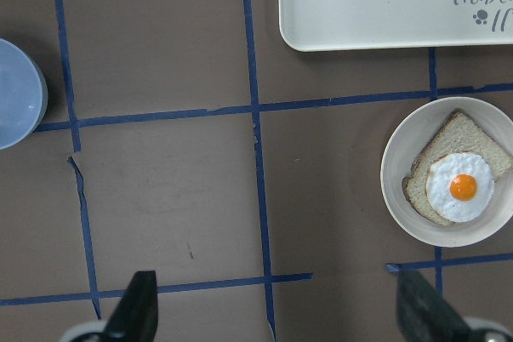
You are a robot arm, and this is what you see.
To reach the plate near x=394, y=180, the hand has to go right.
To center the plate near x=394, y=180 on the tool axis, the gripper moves 18.6 cm to the right and 3.9 cm down.
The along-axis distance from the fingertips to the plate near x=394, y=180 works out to 36.6 cm.
